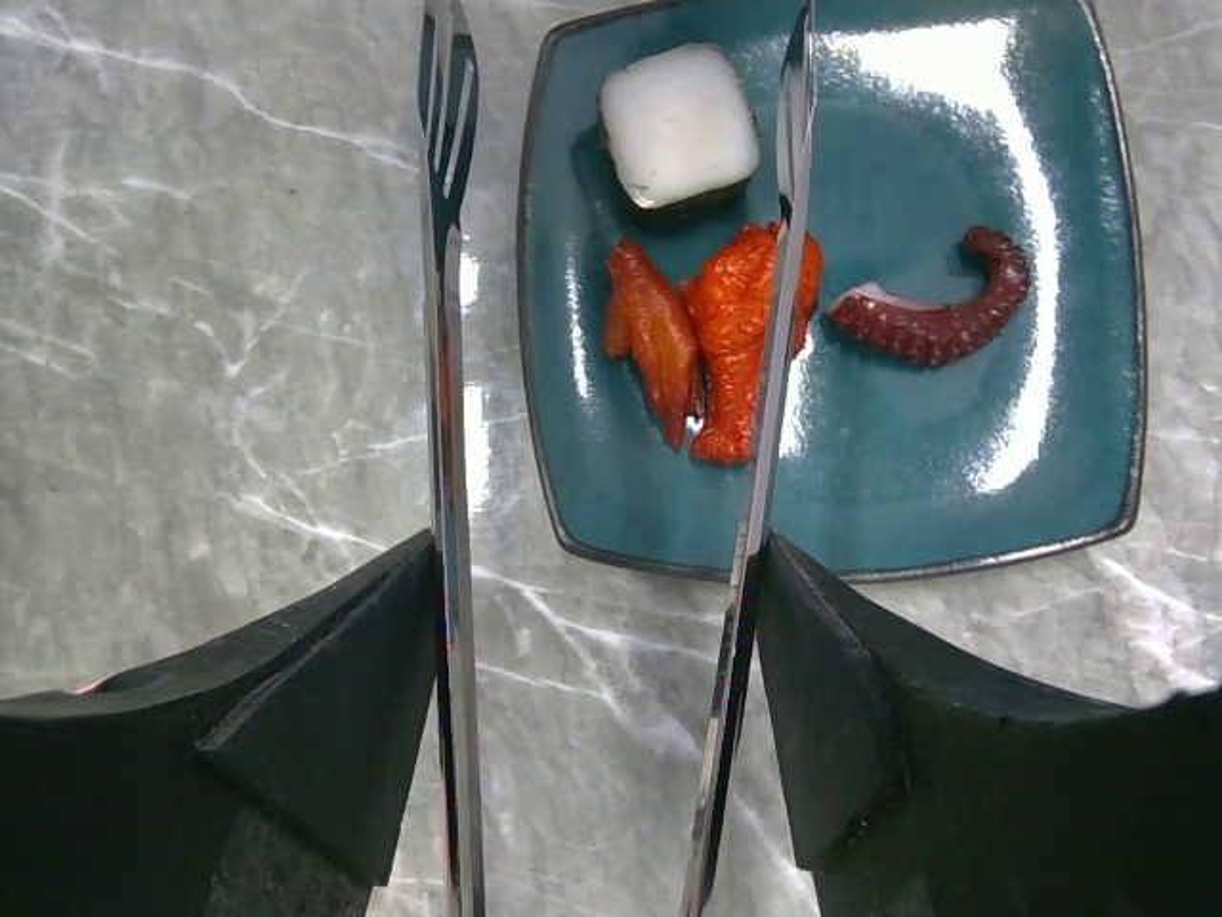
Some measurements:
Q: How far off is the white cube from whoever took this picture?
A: 0.213 metres
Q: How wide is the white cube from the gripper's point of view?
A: 0.042 metres
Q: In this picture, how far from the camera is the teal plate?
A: 0.226 metres
